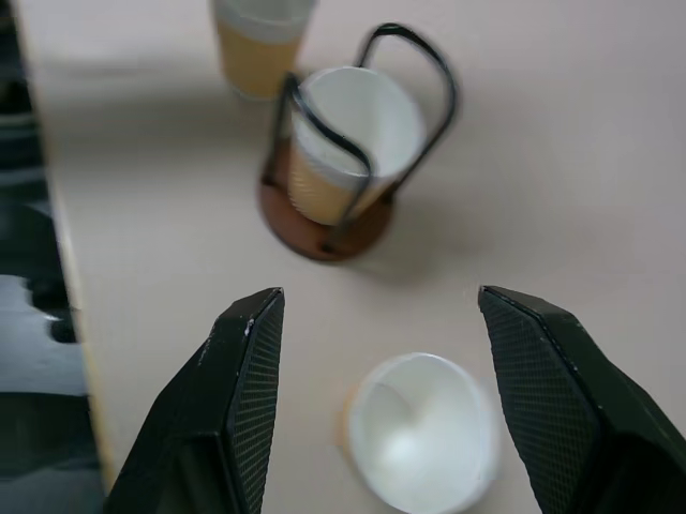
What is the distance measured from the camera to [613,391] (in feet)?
0.21

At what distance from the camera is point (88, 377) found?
0.25m

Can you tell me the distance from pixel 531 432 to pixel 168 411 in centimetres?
6.4

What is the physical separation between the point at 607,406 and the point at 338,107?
219 mm

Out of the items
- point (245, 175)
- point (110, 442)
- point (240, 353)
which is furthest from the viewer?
point (245, 175)

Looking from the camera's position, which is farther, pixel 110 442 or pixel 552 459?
pixel 110 442

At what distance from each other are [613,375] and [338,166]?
17.3 centimetres

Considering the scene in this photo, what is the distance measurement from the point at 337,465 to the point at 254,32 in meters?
0.28

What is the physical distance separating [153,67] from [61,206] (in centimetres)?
12.3

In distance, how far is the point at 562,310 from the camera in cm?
8.1

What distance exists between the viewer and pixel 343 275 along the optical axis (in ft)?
0.98

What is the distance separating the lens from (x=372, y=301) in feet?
0.98

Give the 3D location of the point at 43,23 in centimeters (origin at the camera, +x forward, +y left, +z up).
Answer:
(30.4, 21.4, 17.0)

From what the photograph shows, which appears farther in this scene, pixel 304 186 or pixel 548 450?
pixel 304 186

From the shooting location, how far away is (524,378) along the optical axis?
81 mm

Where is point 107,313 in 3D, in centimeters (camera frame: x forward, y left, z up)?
(25.8, 14.1, -3.4)

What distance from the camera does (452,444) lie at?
0.22 m

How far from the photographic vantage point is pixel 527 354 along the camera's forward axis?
7.9 cm

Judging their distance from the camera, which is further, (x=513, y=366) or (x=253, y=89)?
(x=253, y=89)

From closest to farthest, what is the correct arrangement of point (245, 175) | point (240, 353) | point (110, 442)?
point (240, 353), point (110, 442), point (245, 175)

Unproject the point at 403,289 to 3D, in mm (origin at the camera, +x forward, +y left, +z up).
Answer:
(306, -47, -24)

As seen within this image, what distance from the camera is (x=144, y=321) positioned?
10.30 inches

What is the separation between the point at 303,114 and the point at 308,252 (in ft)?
0.38
